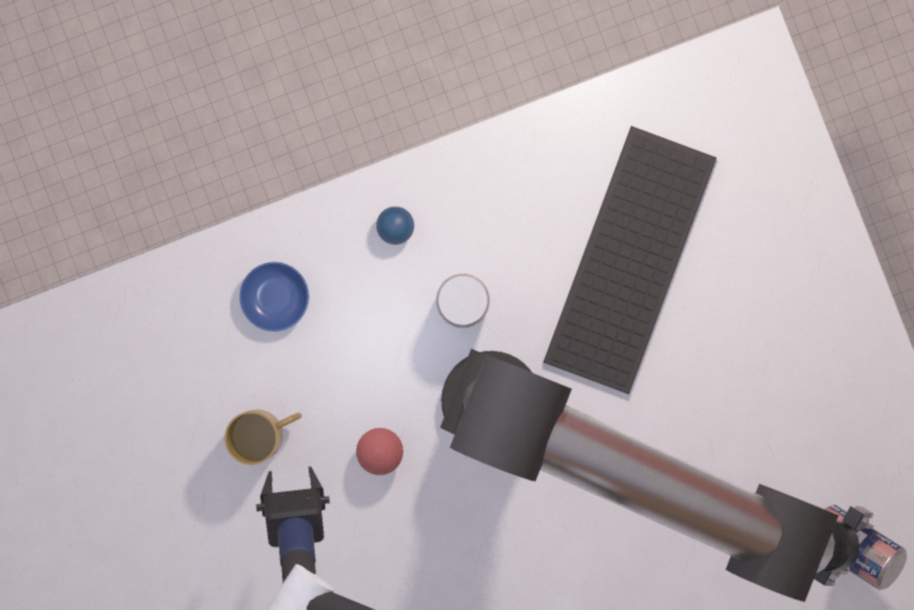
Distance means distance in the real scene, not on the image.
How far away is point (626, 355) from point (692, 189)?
25.2cm

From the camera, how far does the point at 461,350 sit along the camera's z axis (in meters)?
2.899

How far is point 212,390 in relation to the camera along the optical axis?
9.507ft

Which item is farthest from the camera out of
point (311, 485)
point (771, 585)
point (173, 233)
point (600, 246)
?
point (173, 233)

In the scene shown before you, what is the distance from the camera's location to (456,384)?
112.70 inches

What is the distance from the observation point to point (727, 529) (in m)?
2.483

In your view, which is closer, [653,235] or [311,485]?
[311,485]

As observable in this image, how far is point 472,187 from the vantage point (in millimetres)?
2903

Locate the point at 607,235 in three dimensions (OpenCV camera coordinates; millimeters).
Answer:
(213, -98, 2886)

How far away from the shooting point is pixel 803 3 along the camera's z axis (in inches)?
151.48

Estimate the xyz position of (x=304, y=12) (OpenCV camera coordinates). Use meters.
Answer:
(-0.288, -0.550, 3.848)

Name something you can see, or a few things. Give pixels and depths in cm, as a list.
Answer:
- mug (255,436): 289.3 cm
- ball (379,451): 282.9 cm

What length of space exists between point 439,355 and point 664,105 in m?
0.477

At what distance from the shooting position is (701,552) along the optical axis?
2893 mm

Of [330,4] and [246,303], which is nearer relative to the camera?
[246,303]

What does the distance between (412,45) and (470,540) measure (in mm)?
1263

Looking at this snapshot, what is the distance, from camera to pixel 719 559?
9.490ft

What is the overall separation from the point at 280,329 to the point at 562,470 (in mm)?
634
